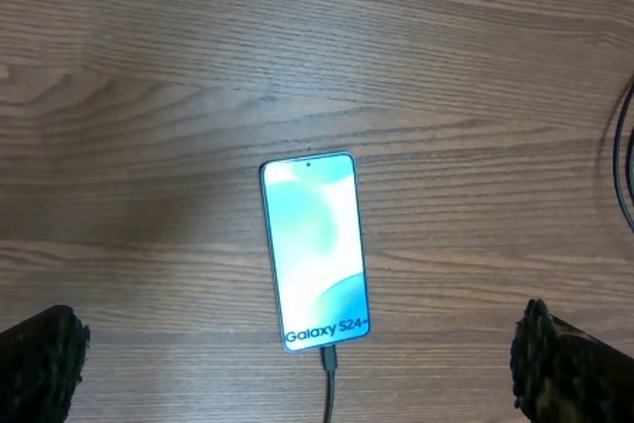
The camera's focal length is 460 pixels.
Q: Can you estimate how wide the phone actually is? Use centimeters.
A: about 7.4 centimeters
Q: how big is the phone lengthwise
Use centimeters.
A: about 15.7 centimeters
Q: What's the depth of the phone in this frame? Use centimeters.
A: about 36.0 centimeters
